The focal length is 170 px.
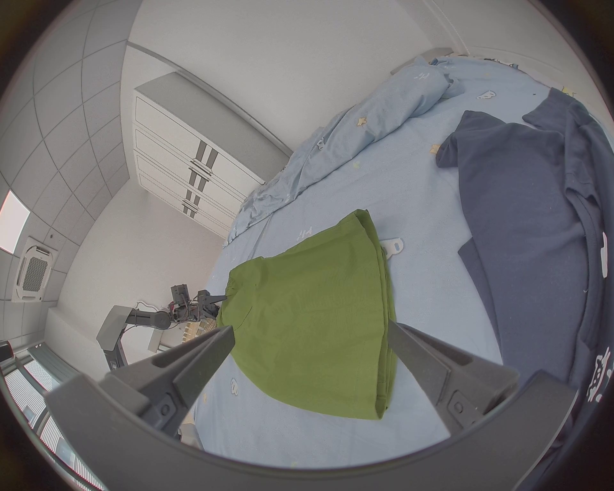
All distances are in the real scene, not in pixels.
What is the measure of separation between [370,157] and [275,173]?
47.80 inches

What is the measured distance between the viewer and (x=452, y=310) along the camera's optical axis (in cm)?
12.1

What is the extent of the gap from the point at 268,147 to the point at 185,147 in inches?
30.38

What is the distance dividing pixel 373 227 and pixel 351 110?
544mm

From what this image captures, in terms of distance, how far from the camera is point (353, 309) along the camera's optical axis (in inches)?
7.71

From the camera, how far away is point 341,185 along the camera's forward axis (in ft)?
1.330

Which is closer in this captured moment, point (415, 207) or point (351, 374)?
point (351, 374)

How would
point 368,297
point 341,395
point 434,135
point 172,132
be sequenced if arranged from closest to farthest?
point 341,395 < point 368,297 < point 434,135 < point 172,132

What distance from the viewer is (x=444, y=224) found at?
16.5cm

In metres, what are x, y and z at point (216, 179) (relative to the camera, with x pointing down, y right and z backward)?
(-0.642, -0.871, -1.413)

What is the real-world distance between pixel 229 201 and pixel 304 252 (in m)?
1.676

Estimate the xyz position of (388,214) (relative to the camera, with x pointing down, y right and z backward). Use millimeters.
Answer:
(-49, 128, -244)

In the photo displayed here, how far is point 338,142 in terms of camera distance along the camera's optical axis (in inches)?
18.17

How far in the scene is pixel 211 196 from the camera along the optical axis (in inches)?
64.68

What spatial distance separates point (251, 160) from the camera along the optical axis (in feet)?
4.194

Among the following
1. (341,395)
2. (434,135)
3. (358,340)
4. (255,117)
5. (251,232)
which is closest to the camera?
(341,395)

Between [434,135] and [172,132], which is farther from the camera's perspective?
[172,132]

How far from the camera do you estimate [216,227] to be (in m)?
2.235

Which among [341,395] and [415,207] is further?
[415,207]

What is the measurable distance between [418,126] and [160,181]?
2496mm

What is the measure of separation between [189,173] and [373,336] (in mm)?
1956

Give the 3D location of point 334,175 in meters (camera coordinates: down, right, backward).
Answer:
(-0.210, 0.084, -0.468)

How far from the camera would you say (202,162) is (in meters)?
1.253
